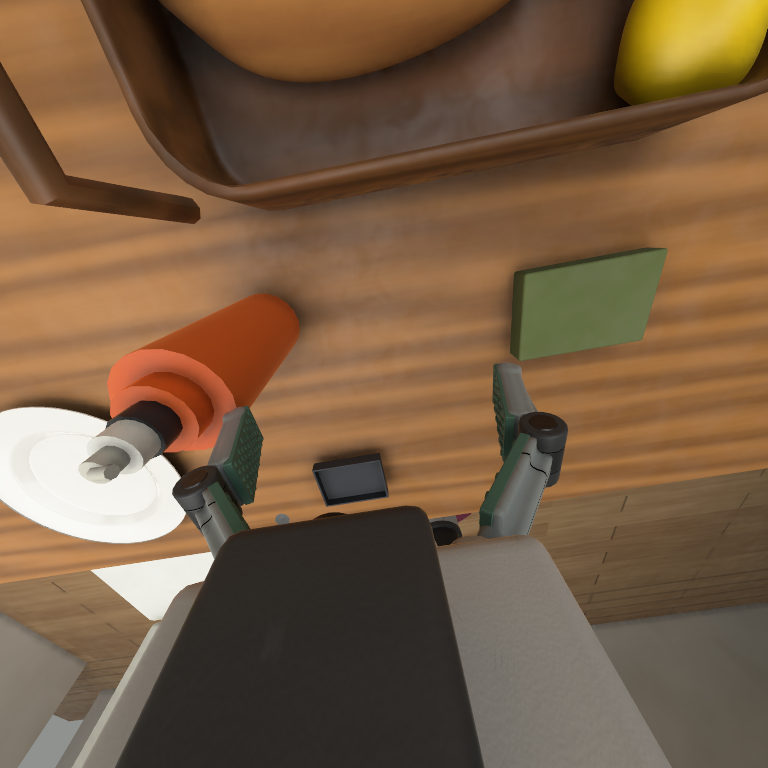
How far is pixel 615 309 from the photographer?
0.293 meters

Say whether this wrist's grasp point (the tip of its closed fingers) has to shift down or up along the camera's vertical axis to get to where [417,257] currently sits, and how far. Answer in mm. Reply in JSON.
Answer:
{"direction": "up", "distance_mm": 141}

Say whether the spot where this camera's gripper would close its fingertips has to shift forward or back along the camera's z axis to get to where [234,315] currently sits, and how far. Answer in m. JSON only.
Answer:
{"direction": "forward", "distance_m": 0.051}

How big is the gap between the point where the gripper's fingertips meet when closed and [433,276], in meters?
0.195

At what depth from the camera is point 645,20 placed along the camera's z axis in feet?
0.579

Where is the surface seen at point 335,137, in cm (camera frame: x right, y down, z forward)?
(-4.1, -20.7, 23.2)

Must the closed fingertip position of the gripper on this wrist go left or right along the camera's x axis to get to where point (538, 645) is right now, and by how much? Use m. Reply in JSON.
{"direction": "right", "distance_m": 0.030}

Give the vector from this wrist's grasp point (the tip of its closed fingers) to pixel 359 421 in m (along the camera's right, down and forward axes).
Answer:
(-0.026, 0.040, 0.219)

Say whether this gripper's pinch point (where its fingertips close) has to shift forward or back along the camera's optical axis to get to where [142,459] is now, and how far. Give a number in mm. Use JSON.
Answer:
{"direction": "back", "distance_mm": 36}

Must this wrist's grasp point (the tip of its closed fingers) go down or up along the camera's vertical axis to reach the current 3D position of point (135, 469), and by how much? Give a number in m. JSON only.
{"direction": "down", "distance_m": 0.028}

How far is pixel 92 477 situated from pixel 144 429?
24 millimetres

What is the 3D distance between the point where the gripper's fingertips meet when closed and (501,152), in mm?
193

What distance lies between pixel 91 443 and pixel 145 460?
2.0cm

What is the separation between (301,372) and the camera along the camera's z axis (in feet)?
1.112

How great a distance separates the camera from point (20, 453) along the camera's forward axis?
364mm

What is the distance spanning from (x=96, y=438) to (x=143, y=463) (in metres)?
0.020

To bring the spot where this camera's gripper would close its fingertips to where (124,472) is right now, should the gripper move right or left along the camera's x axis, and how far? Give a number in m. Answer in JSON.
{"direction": "left", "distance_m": 0.110}

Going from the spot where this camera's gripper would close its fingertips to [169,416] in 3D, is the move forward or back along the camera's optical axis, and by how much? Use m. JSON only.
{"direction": "back", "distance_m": 0.020}

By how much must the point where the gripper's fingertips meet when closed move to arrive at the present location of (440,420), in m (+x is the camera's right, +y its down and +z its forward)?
(0.085, 0.040, 0.225)

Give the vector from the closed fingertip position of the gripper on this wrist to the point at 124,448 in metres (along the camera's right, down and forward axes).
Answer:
(-0.104, 0.017, -0.039)
